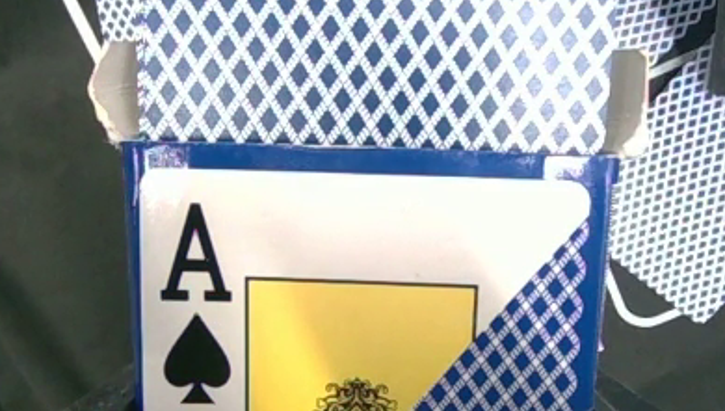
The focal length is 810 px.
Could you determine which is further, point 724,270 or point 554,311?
point 724,270

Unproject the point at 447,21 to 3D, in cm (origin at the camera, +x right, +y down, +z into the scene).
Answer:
(1.1, -2.4, 10.7)

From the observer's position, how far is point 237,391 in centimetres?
11.0

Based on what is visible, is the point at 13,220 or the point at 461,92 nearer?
the point at 461,92

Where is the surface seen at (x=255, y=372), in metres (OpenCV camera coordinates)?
(-0.015, 0.023, 0.109)

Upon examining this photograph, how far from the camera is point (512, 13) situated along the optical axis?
0.107m

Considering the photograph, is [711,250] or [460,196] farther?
[711,250]

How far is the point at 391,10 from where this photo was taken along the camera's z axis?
107mm

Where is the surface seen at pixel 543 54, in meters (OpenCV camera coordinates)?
(0.024, -0.020, 0.107)

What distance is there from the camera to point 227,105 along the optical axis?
107 mm

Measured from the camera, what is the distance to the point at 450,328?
0.108 m

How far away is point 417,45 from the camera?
0.107 m

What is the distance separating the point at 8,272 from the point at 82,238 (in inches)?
1.19

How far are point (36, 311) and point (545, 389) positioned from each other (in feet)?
0.740

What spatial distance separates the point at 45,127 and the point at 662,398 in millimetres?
232

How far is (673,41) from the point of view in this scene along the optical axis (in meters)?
0.260

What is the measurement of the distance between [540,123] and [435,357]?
0.112ft

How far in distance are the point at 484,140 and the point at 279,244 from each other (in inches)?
1.19

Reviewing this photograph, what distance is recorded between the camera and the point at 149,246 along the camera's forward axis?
10.8 cm

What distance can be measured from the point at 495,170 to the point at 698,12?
18.7cm

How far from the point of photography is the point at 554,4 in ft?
0.351
